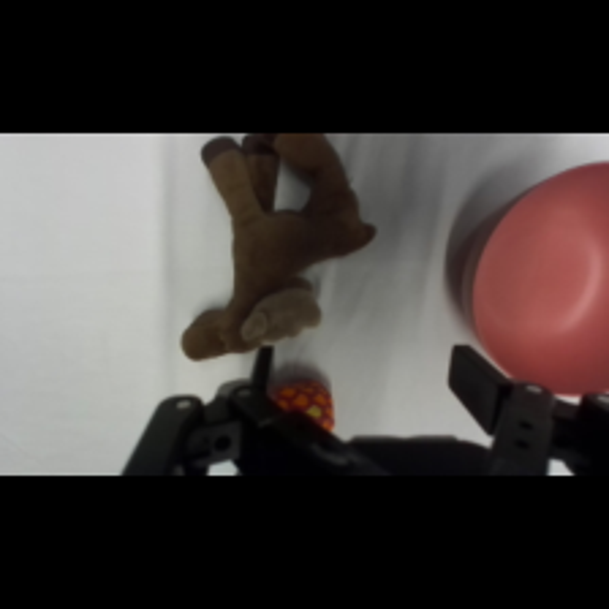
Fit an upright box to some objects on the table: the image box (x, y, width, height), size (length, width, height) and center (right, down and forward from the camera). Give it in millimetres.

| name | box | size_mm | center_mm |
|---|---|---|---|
| brown moose plush toy | [182, 133, 193, 229] | [182, 135, 60] | [-20, -39, 268] |

